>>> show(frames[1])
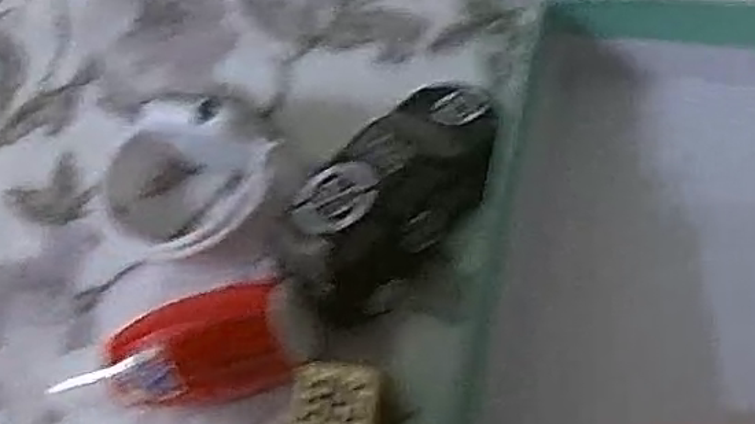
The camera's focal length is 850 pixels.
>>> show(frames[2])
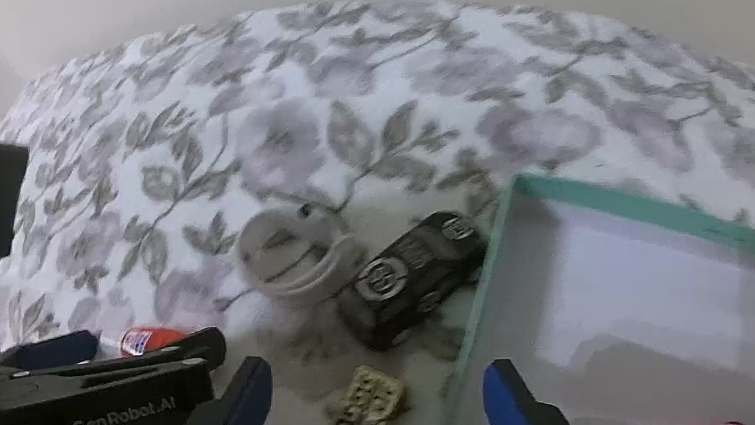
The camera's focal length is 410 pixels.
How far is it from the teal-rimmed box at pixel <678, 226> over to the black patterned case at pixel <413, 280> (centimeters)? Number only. 13.0
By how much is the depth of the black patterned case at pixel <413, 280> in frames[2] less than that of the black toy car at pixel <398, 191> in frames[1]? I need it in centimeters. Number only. 3.9
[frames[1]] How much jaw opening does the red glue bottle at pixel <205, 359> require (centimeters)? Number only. 2.6
